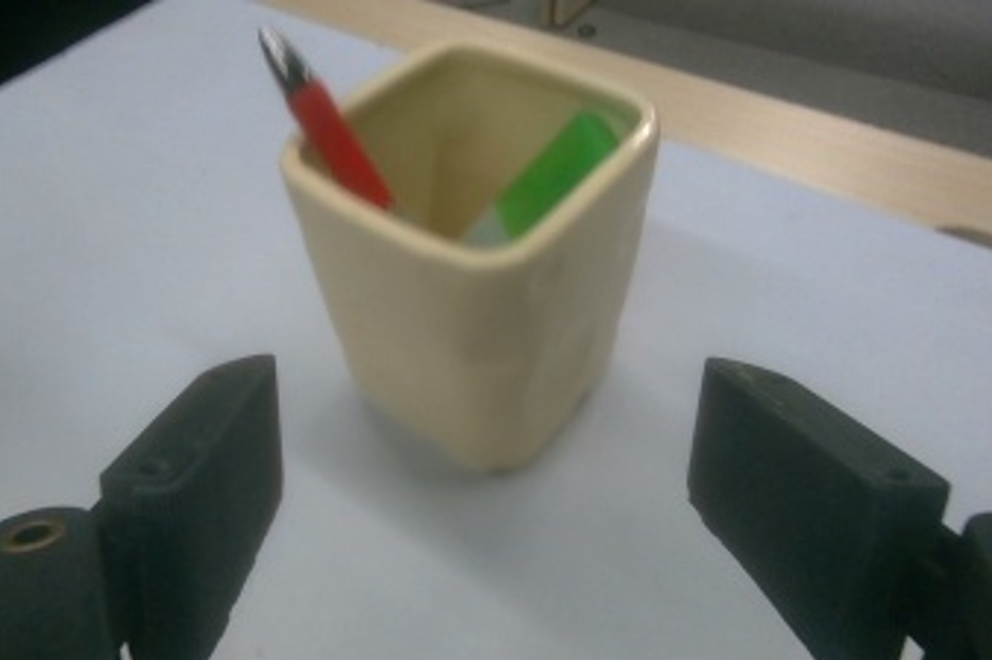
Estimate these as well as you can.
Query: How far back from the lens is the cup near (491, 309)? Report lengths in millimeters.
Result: Approximately 151 millimeters.
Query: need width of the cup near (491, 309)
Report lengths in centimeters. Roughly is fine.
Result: About 10 centimeters.
